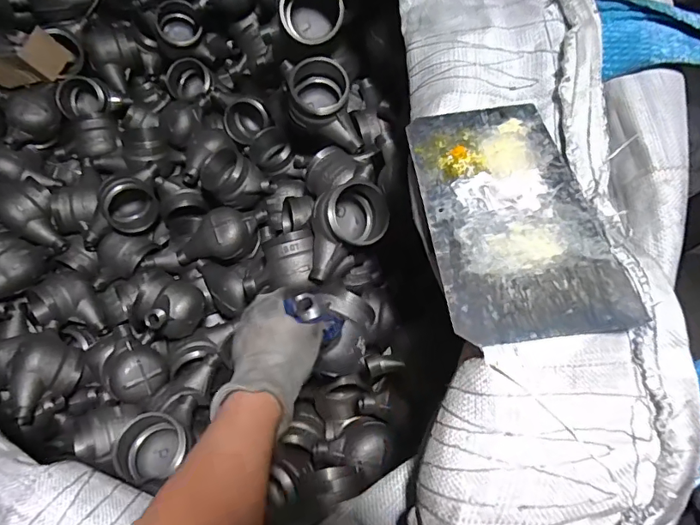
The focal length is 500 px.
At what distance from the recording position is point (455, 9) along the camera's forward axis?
501 mm

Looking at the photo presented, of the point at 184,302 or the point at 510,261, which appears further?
the point at 184,302

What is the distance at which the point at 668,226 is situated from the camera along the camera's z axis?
0.357m

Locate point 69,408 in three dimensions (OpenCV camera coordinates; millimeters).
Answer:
(-423, 221, 751)

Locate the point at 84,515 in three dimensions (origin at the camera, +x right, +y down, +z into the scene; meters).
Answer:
(-0.206, 0.197, 0.386)

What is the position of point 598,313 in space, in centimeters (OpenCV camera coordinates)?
(15.6, 3.2, 31.2)

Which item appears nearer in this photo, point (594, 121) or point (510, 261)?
point (510, 261)

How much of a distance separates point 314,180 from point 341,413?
0.319 meters

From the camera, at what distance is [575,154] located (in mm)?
402

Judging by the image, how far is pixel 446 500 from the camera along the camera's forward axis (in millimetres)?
317

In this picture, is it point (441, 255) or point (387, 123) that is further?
point (387, 123)

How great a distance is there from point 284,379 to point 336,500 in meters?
0.202

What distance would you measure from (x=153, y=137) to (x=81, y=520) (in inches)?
25.39

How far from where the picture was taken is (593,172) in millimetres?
399

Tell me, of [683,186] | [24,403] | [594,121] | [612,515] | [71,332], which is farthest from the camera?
[71,332]

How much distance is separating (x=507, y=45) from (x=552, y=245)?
22.8 centimetres

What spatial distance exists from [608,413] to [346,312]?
278 mm

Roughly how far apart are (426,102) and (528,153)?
11.3 cm

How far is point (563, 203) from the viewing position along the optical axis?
1.218ft

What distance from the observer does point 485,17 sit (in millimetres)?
483

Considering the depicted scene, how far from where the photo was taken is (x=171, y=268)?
2.732 feet

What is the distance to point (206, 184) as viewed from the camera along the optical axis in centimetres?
80.0

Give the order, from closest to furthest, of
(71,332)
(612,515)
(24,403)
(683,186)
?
1. (612,515)
2. (683,186)
3. (24,403)
4. (71,332)
